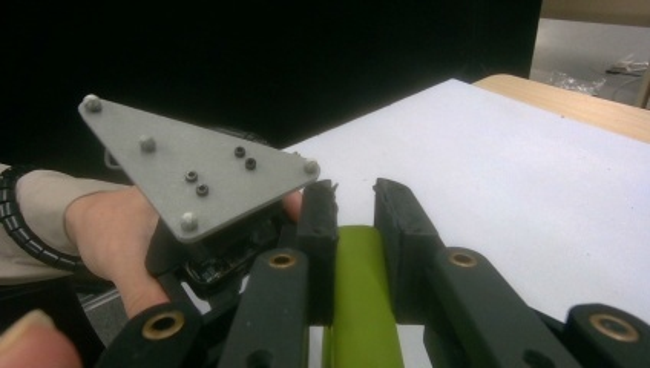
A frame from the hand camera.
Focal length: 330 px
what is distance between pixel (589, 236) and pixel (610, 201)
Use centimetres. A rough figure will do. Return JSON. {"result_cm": 5}
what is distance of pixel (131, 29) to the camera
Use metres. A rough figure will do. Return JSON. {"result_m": 0.64}
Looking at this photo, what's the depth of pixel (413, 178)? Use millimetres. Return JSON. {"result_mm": 369}
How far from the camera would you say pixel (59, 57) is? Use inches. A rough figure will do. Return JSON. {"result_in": 23}
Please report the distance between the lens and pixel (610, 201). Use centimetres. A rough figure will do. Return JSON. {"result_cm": 28}
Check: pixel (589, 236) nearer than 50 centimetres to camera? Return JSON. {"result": true}
